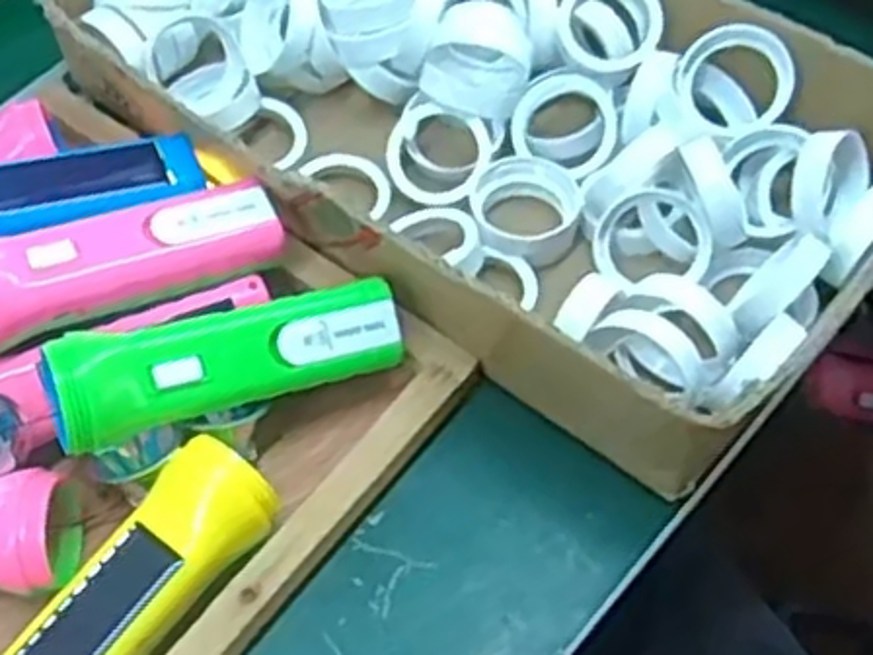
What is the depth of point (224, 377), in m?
0.479
